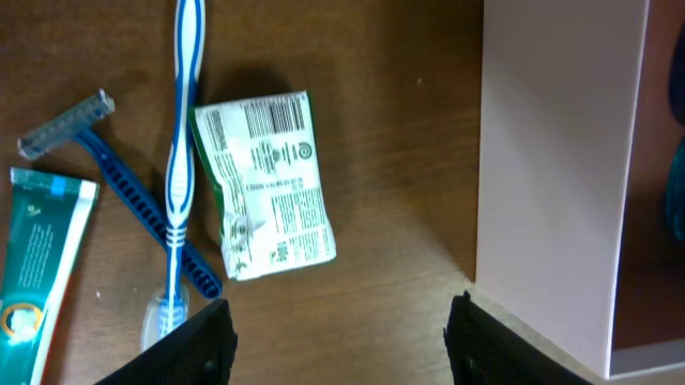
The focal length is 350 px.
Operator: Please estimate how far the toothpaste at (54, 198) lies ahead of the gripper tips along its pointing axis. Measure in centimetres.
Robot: About 7.6 centimetres, forward only.
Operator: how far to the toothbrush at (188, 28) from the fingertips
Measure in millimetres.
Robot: Around 152 millimetres, I'd say.
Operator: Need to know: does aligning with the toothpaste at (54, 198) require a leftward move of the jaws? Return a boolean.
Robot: True
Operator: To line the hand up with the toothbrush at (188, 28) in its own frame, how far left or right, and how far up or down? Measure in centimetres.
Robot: The gripper should go 7.4 centimetres left and 7.1 centimetres up.
